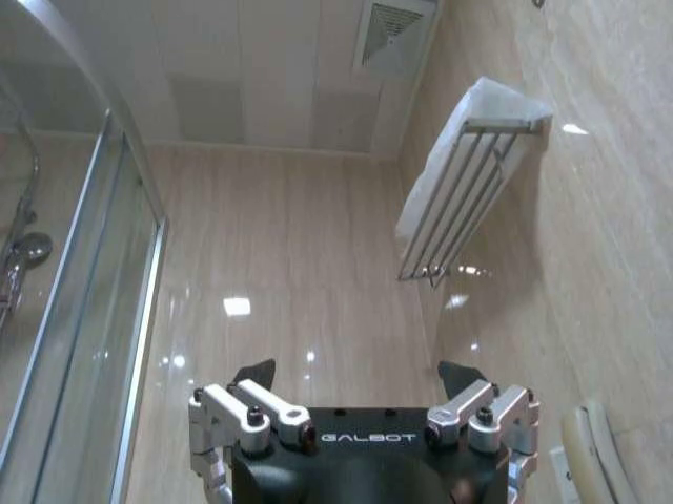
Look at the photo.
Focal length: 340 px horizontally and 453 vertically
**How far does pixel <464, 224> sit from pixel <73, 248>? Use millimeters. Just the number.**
1068

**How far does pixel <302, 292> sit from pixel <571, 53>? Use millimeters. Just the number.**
1054

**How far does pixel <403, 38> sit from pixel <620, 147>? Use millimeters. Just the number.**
971

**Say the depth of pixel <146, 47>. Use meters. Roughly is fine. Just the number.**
1.32

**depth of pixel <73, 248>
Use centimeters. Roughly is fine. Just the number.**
87

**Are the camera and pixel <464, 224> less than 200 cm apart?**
Yes.

